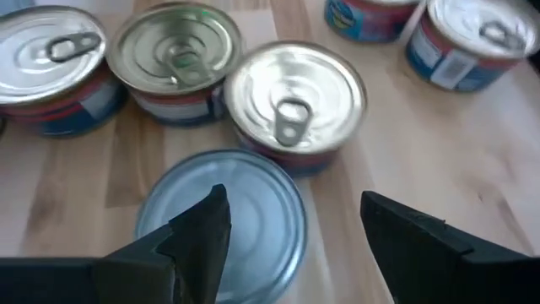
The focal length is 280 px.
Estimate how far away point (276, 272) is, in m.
0.129
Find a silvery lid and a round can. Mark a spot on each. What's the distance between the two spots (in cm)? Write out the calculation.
Silvery lid: at (295, 91), depth ≈ 16.8 cm
Round can: at (173, 56), depth ≈ 17.8 cm
Difference in the image plane ≈ 8.3 cm
Depth difference = 17.8 − 16.8 = 1.0 cm
Total distance = √(difference in the image plane² + depth difference²) = √(8.3² + 1.0²) = 8.4 cm
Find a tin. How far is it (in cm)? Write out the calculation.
Location: (366, 20)
Edge pixels: (326, 21), (407, 21)
Apparent size = 407 − 326 = 81 px
True size ≈ 7.1 cm
Depth = focal length × true size / apparent size = 280 × 7.1 / 81 = 24.5 cm
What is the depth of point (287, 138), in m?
0.154
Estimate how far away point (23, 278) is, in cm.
3.5
